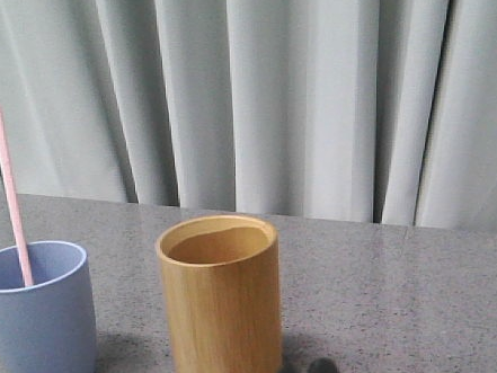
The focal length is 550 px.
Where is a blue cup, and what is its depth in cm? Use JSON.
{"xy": [35, 320], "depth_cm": 37.2}
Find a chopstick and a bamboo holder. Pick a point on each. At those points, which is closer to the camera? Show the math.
Chopstick: pixel (9, 195), depth ≈ 41.5 cm
Bamboo holder: pixel (222, 318), depth ≈ 35.0 cm
Compare the depths: 35.0 < 41.5
Closer to the camera: bamboo holder
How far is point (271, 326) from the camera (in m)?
0.38
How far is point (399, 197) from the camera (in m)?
0.69
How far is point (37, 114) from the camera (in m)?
0.76
